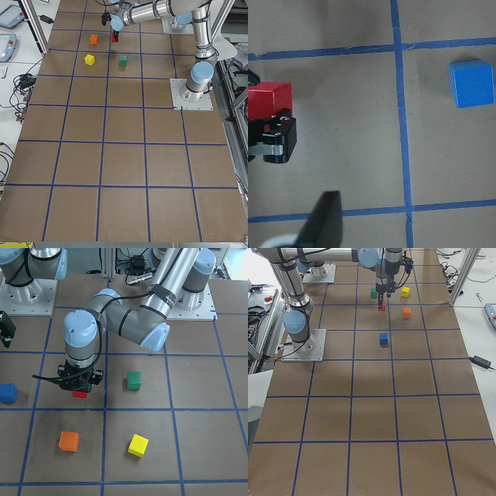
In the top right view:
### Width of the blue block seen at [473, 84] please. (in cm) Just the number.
5.3

